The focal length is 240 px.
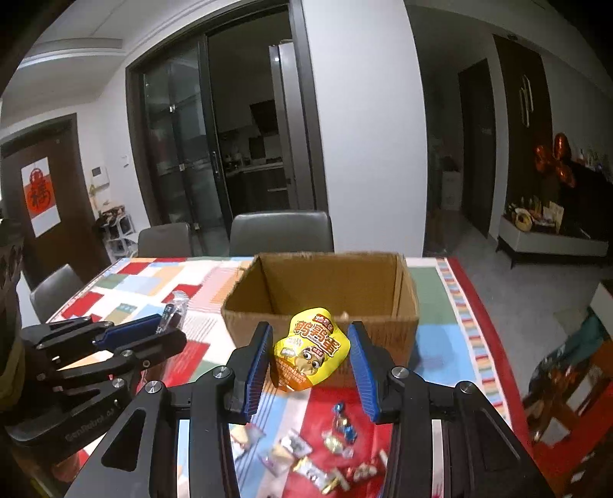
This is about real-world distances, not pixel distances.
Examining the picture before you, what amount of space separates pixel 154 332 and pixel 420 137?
138.6cm

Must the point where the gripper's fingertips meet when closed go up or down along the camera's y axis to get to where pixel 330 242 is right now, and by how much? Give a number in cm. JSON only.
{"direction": "up", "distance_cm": 10.2}

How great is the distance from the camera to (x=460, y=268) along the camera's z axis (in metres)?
0.540

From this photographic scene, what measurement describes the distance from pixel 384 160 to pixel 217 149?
1.105m

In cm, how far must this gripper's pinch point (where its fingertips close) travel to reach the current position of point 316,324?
1.4

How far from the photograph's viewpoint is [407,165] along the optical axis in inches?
45.83

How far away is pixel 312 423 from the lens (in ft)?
0.891

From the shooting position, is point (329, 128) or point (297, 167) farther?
point (297, 167)

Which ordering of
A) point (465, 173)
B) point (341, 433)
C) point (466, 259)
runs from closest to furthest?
point (341, 433) → point (466, 259) → point (465, 173)

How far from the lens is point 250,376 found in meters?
0.076

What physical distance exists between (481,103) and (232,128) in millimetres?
3556

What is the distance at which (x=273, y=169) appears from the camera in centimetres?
324.2

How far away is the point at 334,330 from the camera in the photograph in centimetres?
11.8

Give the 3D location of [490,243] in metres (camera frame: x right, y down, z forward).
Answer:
(2.018, -0.233, 2.070)

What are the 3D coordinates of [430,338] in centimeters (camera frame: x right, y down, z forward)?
(21.5, 13.4, 37.1)

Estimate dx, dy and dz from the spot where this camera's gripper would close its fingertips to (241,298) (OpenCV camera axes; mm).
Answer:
(-99, 13, 198)

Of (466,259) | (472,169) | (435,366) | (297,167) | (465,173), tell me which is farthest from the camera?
(465,173)

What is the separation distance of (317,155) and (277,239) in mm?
736

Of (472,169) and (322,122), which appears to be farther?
(472,169)

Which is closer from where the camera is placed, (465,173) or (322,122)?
(322,122)

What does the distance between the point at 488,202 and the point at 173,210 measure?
3270mm

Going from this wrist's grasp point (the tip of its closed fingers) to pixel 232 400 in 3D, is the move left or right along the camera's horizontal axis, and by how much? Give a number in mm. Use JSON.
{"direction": "left", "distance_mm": 27}

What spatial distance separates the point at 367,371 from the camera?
0.080 meters

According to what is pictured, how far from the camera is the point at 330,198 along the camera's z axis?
4.483 ft

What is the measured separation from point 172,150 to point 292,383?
6.557 feet

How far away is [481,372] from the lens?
11.03 inches

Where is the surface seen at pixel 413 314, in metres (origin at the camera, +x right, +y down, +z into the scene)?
(0.115, 0.056, 0.241)
